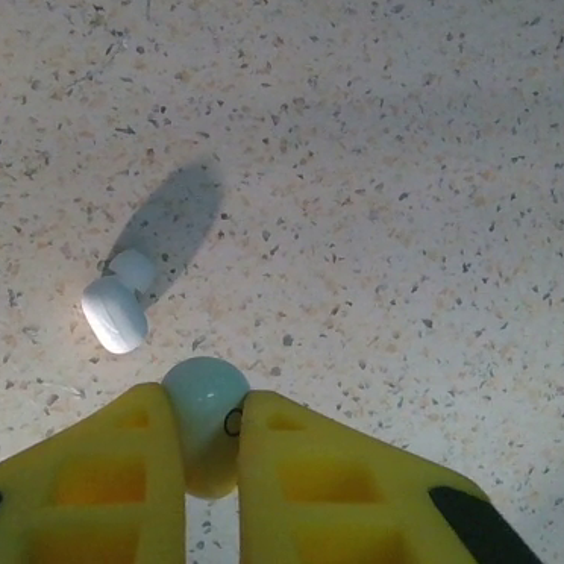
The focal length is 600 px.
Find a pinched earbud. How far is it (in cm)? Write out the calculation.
Location: (205, 391)
Edge pixels: (198, 356), (231, 490)
Span in pixels = √((231 − 198)² + (490 − 356)²) = 138 px
Physical span ≈ 2.0 cm
Depth = focal length × physical span / span in pixels = 600 × 2.0 / 138 = 8.7 cm
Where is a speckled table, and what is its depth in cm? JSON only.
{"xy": [475, 64], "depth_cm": 19.4}
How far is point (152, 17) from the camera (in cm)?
16.5
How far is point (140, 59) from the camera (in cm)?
16.5
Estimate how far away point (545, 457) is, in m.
0.214
